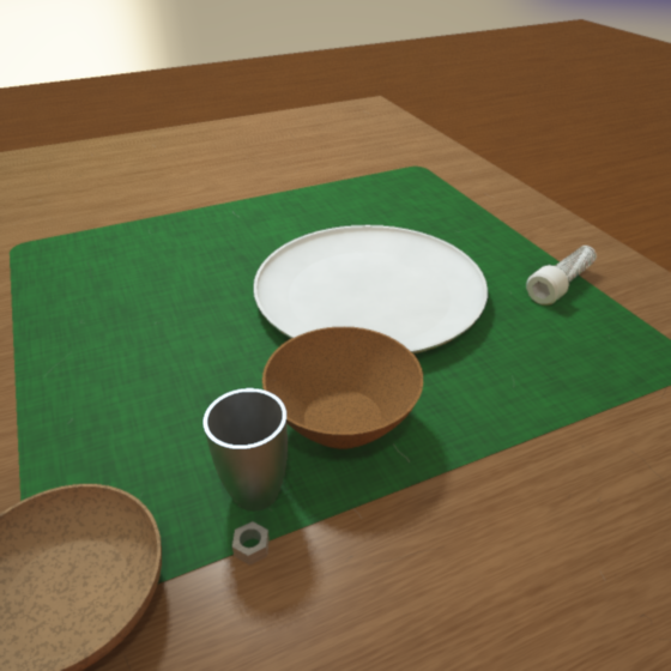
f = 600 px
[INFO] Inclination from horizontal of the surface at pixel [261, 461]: 88 degrees
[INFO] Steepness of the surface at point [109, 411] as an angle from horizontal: 0 degrees
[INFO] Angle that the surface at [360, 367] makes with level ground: 55 degrees
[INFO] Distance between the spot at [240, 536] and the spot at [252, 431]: 6.3 cm
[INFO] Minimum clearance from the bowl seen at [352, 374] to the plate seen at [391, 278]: 1.8 cm
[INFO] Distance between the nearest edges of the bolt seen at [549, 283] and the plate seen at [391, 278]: 3.7 cm
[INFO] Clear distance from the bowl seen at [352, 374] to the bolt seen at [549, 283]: 17.7 cm
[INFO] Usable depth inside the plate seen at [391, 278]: 1.4 cm
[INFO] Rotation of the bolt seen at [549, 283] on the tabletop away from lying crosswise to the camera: 45 degrees
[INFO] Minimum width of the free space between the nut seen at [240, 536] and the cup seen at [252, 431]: 1.1 cm
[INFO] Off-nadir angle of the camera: 52 degrees
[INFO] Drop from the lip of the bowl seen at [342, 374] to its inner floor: 4.0 cm
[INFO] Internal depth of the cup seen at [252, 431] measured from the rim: 6.2 cm
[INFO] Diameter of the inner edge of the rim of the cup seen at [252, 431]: 4.3 cm
